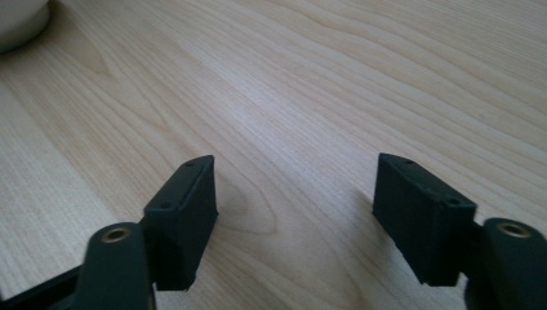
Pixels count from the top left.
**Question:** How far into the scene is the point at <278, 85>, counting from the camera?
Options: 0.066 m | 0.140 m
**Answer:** 0.140 m

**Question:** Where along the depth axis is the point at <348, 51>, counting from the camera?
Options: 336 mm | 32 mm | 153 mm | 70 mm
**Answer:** 153 mm

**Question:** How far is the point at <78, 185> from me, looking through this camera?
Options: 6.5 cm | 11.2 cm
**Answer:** 11.2 cm

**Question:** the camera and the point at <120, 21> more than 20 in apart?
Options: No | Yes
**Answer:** No

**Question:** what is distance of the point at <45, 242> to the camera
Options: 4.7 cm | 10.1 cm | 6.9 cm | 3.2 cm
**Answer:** 10.1 cm

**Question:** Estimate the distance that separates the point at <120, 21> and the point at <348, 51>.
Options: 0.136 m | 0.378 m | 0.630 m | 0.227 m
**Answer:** 0.136 m

